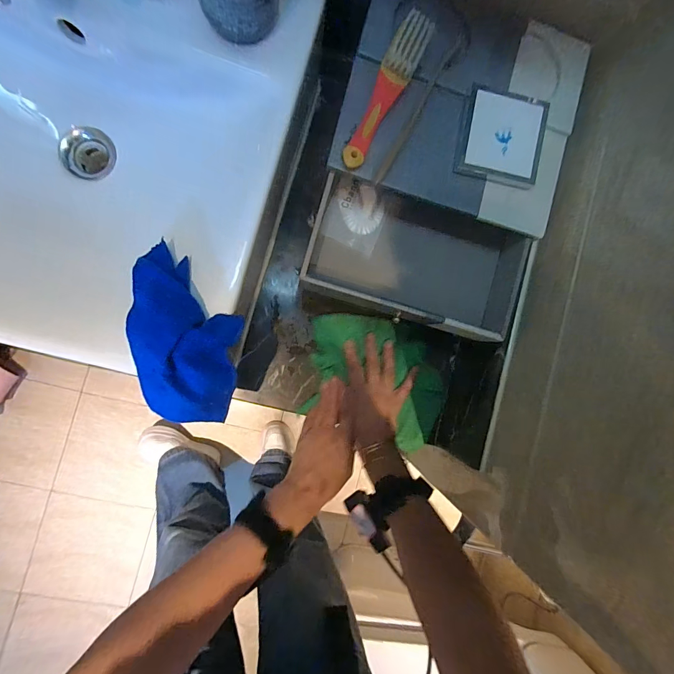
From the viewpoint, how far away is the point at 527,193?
386 mm

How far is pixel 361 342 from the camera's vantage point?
1.583 ft

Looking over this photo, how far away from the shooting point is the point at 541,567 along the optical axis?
0.302 meters

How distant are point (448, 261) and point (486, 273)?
0.050 m

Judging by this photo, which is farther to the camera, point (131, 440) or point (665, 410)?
point (131, 440)

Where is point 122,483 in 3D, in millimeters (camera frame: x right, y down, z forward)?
(-658, 448, 1089)

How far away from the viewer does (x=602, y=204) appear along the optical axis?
34.6 cm

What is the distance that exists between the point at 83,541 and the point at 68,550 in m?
0.050

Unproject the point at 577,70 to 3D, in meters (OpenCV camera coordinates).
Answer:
(0.266, -0.295, 0.393)

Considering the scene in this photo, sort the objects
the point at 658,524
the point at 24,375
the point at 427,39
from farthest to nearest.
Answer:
the point at 24,375, the point at 427,39, the point at 658,524

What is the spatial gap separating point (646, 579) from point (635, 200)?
0.295m

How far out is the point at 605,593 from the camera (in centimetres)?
24.5

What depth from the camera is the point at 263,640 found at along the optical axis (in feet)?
1.775

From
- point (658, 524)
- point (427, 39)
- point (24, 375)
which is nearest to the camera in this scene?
point (658, 524)

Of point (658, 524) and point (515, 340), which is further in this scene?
point (515, 340)

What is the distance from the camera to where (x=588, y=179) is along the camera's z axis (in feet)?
1.216

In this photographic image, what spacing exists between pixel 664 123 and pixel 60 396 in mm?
1394

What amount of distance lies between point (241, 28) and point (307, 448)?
422 millimetres

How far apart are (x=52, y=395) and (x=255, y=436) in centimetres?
61.2

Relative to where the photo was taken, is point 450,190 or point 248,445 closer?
point 450,190

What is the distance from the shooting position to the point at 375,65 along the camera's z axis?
0.362 metres

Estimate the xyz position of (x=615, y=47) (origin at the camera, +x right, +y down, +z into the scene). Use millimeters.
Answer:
(300, -312, 383)

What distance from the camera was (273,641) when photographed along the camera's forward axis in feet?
1.698
